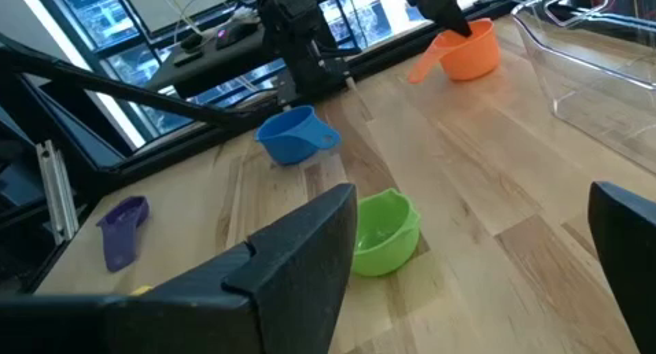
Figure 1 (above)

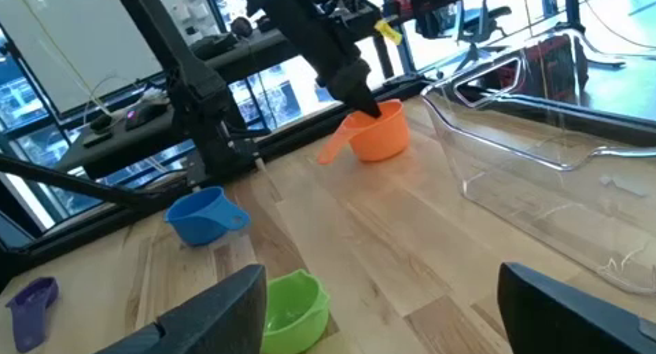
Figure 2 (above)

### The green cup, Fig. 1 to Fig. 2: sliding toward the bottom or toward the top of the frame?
toward the bottom

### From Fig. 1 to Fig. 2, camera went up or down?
up

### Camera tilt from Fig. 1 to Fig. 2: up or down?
up

